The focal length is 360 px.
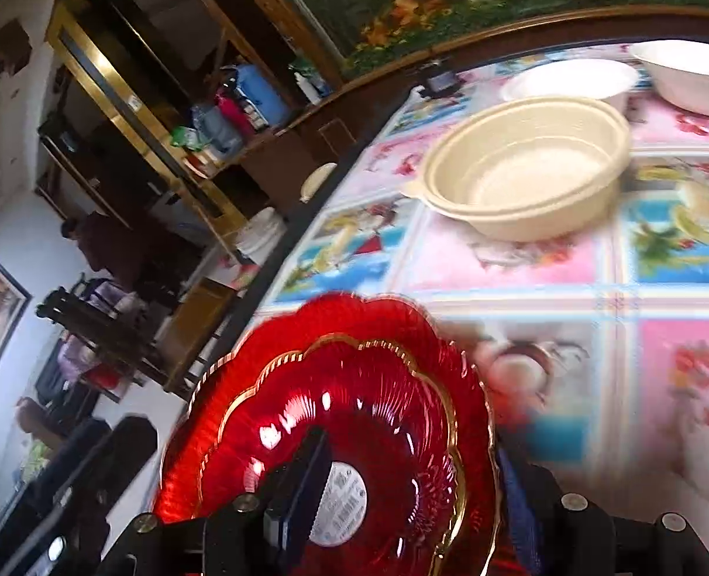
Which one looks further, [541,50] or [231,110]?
[231,110]

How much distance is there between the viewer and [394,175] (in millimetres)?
371

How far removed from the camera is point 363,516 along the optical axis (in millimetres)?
135

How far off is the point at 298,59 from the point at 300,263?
1.376 meters

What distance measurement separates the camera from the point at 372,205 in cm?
34.7

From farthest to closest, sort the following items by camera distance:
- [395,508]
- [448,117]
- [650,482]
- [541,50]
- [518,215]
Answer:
1. [541,50]
2. [448,117]
3. [518,215]
4. [395,508]
5. [650,482]

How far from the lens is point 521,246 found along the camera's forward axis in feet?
0.661

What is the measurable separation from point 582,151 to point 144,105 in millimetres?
2192

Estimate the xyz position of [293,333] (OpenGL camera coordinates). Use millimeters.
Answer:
(-32, -24, -190)

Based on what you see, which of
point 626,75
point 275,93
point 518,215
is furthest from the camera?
point 275,93

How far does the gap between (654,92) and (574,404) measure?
35.6 centimetres

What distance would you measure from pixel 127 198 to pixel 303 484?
12.876ft

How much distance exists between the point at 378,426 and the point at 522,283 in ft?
0.357

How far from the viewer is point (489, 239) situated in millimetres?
221

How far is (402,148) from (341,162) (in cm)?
11.8

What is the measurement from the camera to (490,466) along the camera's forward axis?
0.094m

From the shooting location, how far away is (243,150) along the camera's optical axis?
1.636 meters

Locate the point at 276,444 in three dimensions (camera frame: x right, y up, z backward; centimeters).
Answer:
(-4.5, -8.4, -18.3)

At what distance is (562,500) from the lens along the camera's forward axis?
0.062 meters

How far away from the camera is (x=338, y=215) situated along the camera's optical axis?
37.5 cm

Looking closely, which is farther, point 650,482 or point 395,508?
point 395,508

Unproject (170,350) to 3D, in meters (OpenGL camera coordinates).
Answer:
(-0.691, -0.207, -1.203)
